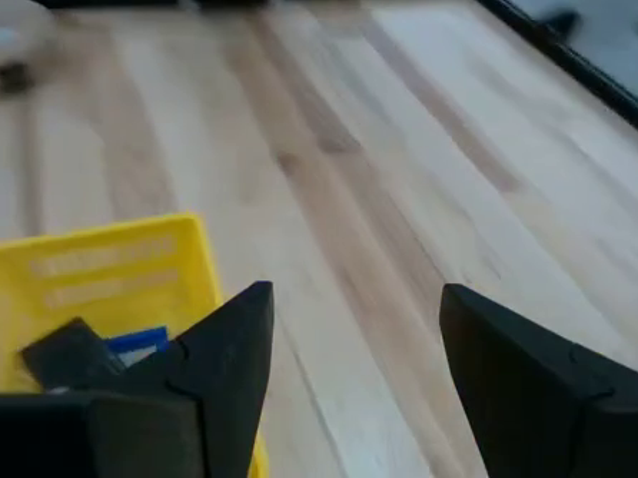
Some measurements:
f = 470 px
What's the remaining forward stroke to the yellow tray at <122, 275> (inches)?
Roughly 6.0 in.
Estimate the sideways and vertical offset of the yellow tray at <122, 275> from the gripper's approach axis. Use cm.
Move 12.5 cm left and 7.0 cm down.
